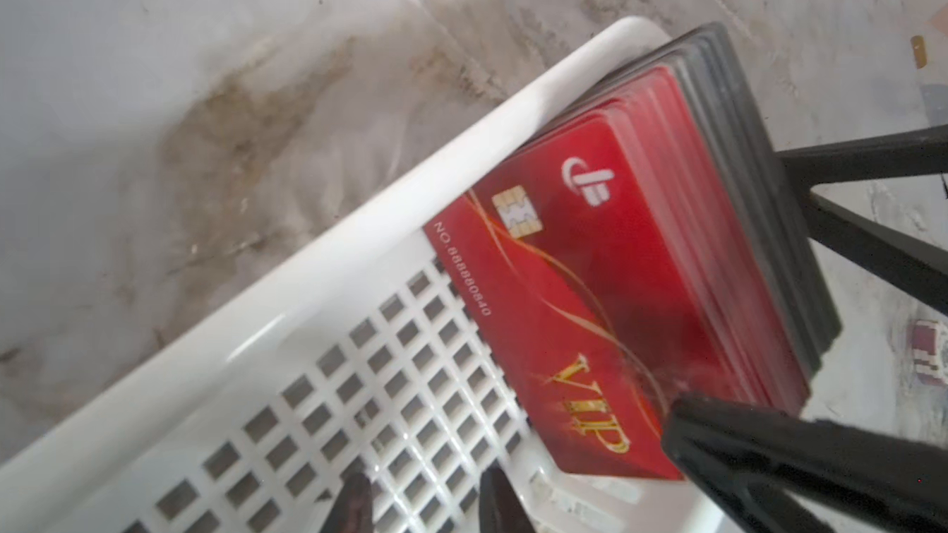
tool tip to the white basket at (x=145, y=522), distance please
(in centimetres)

5.3

